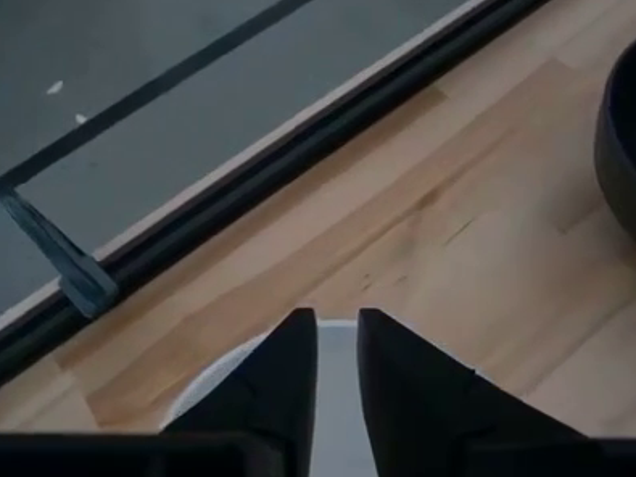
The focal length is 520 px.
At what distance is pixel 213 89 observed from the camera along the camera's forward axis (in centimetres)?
154.3

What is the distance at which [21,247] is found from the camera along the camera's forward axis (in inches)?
52.56

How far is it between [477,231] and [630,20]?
8.01 inches

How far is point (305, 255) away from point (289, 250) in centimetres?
1.0

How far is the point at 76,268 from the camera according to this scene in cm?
27.7

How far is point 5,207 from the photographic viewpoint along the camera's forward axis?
0.280 metres

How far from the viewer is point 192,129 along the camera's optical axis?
1.473m

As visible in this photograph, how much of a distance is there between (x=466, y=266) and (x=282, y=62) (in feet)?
4.604

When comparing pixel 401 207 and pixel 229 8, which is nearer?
pixel 401 207

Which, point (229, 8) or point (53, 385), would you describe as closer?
point (53, 385)

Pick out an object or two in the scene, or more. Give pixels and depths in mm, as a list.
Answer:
- white bowl (337, 419): 261 mm

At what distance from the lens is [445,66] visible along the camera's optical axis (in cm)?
36.0

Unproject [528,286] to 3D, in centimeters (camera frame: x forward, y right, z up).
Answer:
(28.6, 11.4, -2.6)

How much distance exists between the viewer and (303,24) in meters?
1.644

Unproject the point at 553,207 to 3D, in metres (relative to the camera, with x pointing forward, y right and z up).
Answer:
(0.307, 0.136, 0.018)

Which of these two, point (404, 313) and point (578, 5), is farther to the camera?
point (578, 5)

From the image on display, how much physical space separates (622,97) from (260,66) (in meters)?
1.412

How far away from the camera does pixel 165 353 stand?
28.5 centimetres
